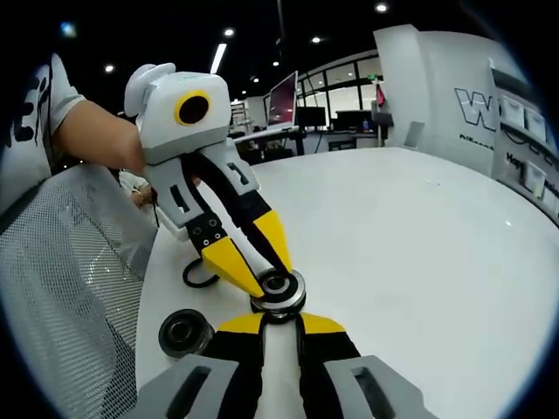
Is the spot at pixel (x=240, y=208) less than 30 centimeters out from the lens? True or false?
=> true
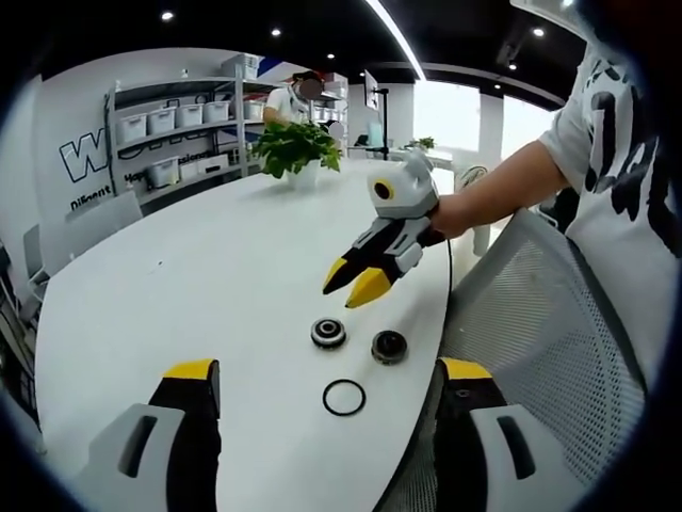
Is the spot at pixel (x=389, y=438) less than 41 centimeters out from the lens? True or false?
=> true
